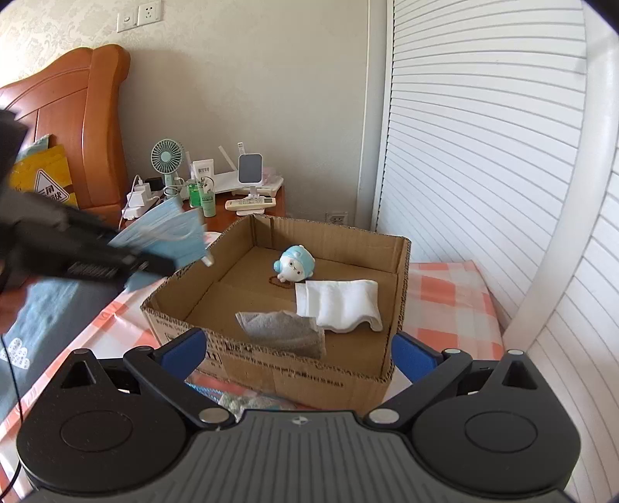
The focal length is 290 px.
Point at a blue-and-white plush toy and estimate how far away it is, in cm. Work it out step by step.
Pixel: (294, 264)
Edges: (276, 273), (312, 256)
Size in the image = √((312 - 276)² + (273 - 256)²) = 40 px
True size ≈ 5.4 cm
Depth = focal length · true size / size in the image = 290 · 5.4 / 40 = 39.1 cm
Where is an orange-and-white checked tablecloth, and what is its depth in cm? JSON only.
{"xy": [445, 294], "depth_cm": 38.5}
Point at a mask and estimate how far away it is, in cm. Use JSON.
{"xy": [166, 231], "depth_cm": 20.6}
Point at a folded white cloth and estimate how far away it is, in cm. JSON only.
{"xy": [341, 306], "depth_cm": 34.1}
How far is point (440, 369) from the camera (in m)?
0.082
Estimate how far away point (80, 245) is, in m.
0.131
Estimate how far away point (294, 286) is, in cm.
39.1
